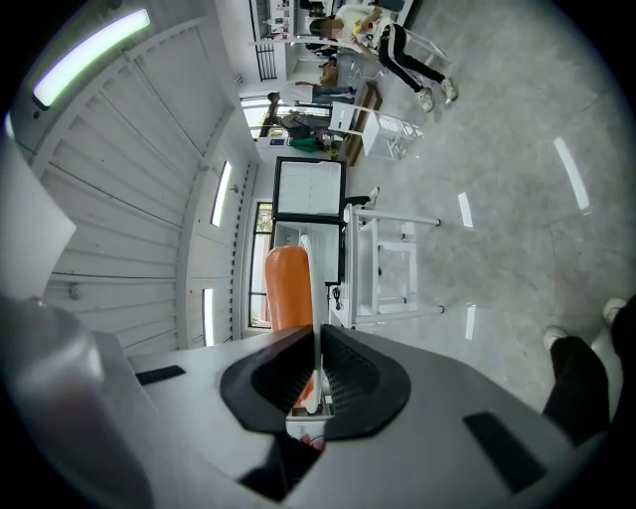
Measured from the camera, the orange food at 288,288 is 12cm away.
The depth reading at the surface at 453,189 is 83cm.
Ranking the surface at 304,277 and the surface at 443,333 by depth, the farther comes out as the surface at 443,333.
